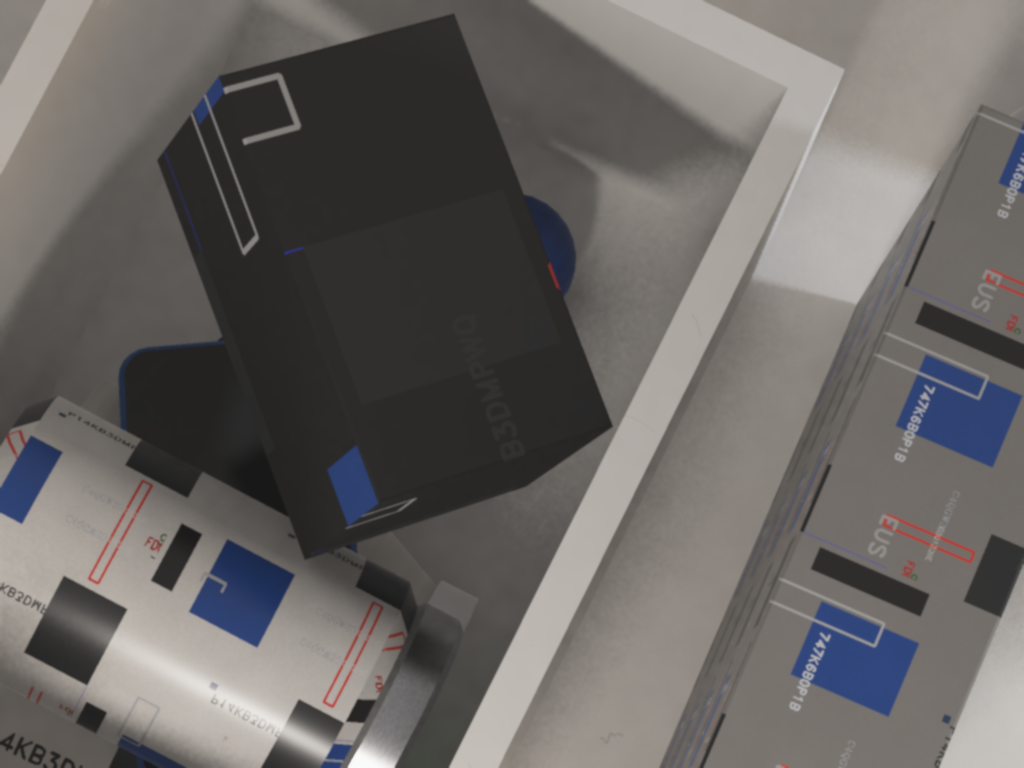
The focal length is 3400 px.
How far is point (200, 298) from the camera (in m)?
1.121
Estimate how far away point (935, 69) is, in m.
1.137
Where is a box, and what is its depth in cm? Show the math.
Position in the image: (380, 284)
Edge pixels: (297, 55), (463, 506)
Apparent span = √((463 − 297)² + (506 − 55)²) = 481 px
True span ≈ 13.6 cm
Distance = focal length × true span ÷ apparent span = 3400 × 13.6 ÷ 481 = 96.1 cm
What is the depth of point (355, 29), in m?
1.094
